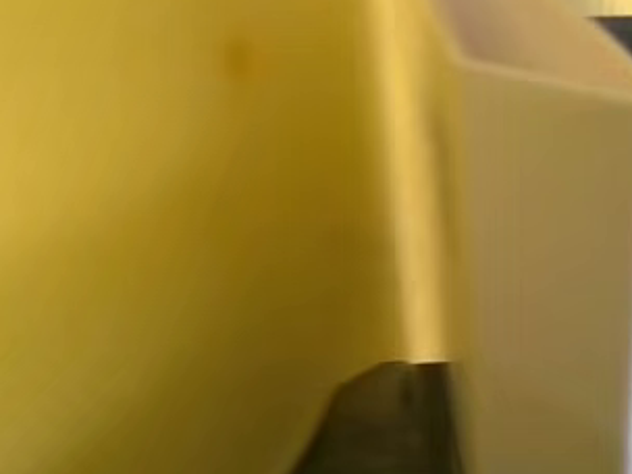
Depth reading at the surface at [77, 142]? Close to 0.072 m.
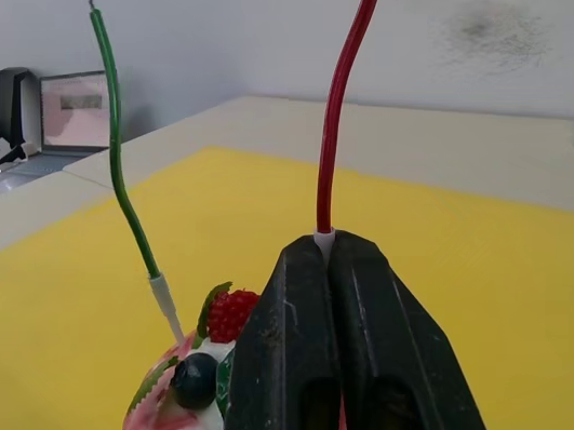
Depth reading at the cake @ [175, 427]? Close to 0.121 m.
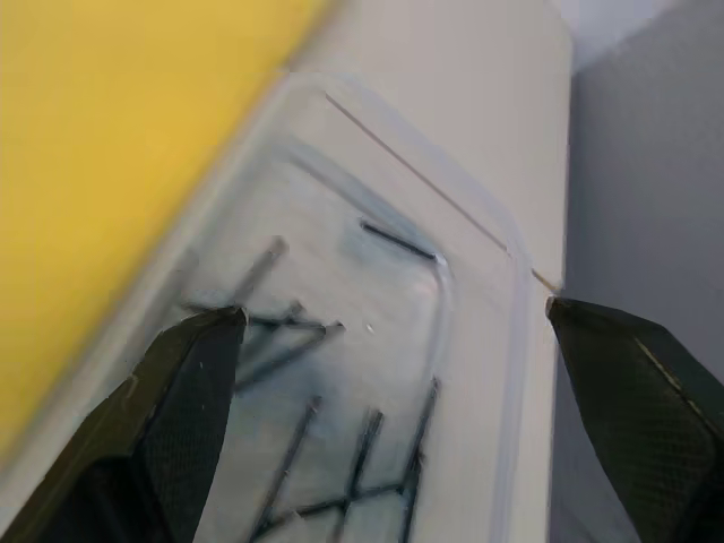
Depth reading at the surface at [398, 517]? Close to 0.194 m.
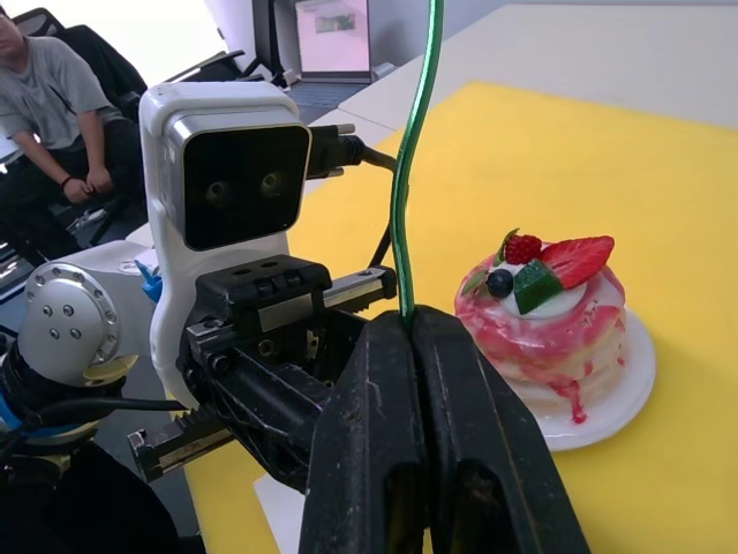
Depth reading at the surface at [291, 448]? Close to 0.095 m.
